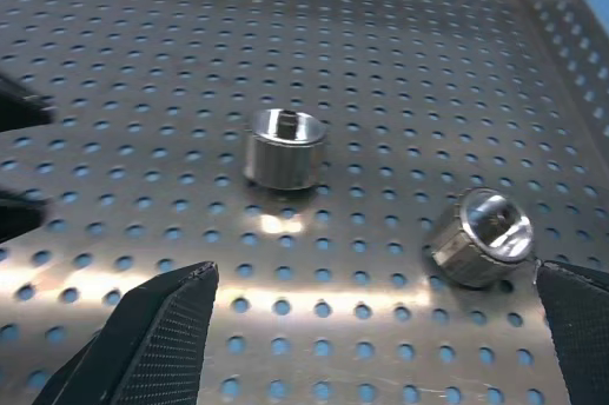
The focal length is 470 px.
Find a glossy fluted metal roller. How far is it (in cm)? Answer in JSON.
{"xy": [483, 236], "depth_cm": 22.2}
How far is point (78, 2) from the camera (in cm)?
31.5
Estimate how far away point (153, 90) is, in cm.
27.4
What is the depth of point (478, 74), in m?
0.327
